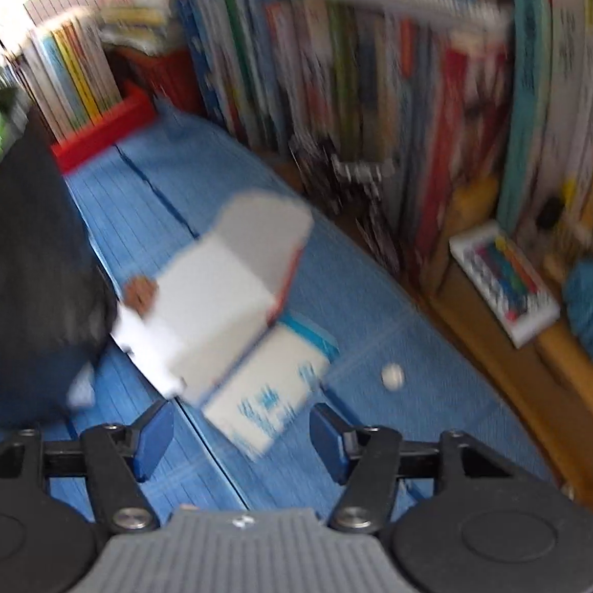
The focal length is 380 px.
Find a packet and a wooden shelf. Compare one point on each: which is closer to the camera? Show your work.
Packet: pixel (274, 395), depth ≈ 30.1 cm
Wooden shelf: pixel (520, 359), depth ≈ 23.6 cm
Depths: 23.6 < 30.1
Closer: wooden shelf
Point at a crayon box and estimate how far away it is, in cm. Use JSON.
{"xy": [504, 282], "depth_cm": 21.3}
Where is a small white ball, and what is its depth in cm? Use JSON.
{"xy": [393, 374], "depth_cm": 29.5}
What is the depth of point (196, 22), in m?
0.308
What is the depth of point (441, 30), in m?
0.153
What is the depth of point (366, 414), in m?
0.285
